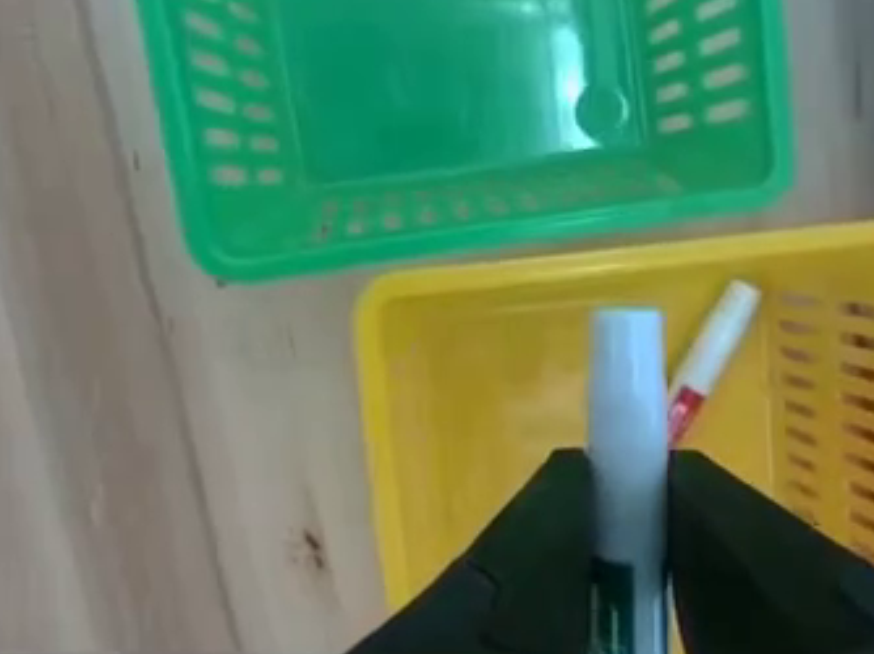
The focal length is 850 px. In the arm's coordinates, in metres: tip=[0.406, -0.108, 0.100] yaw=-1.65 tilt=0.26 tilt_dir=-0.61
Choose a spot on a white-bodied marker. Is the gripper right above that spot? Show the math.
White-bodied marker: at (624, 422)
Spot straight below the gripper: (625, 474)
Offset right in the image ≈ -0.003 m
Offset up in the image ≈ 0.009 m
Image right, in the arm's axes = (cos(yaw), sin(yaw)) = (cos(-1.65), sin(-1.65)) = (-0.079, -0.997)
Image up, in the arm's axes = (-sin(yaw), cos(yaw)) = (0.997, -0.079)
Move = offset right * image right + offset up * image up = -0.003 * (-0.079, -0.997) + 0.009 * (0.997, -0.079) = (0.009, 0.002) m
Target = tip + move = (0.406, -0.108) + (0.009, 0.002) = (0.415, -0.106) m
Distance to move = sqrt(0.009^2 + 0.002^2) = 0.009 m
Lined up (within 0.02 m)? 0.009 < 0.02, so yes
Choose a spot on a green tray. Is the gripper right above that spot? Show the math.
Green tray: at (464, 223)
Spot straight below the gripper: (625, 474)
Offset right in the image ≈ -0.018 m
Offset up in the image ≈ 0.031 m
Image right, in the arm's axes = (cos(yaw), sin(yaw)) = (cos(-1.65), sin(-1.65)) = (-0.079, -0.997)
Image up, in the arm's axes = (-sin(yaw), cos(yaw)) = (0.997, -0.079)
Move = offset right * image right + offset up * image up = -0.018 * (-0.079, -0.997) + 0.031 * (0.997, -0.079) = (0.032, 0.015) m
Target = tip + move = (0.406, -0.108) + (0.032, 0.015) = (0.438, -0.093) m
Distance to move = sqrt(0.032^2 + 0.015^2) = 0.035 m
Lined up (within 0.02 m)? 0.035 >= 0.02, so no
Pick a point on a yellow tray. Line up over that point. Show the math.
Yellow tray: at (464, 422)
Spot straight below the gripper: (625, 474)
Offset right in the image ≈ -0.016 m
Offset up in the image ≈ -0.020 m (measured in the arm's xy plane; from this camera angle, the point appears above the landing spot)
Image right, in the arm's axes = (cos(yaw), sin(yaw)) = (cos(-1.65), sin(-1.65)) = (-0.079, -0.997)
Image up, in the arm's axes = (-sin(yaw), cos(yaw)) = (0.997, -0.079)
Move = offset right * image right + offset up * image up = -0.016 * (-0.079, -0.997) + (-0.020) * (0.997, -0.079) = (-0.019, 0.018) m
Target = tip + move = (0.406, -0.108) + (-0.019, 0.018) = (0.387, -0.090) m
Distance to move = sqrt((-0.019)^2 + 0.018^2) = 0.026 m
Already lined up (within 0.02 m)? 0.026 >= 0.02, so no
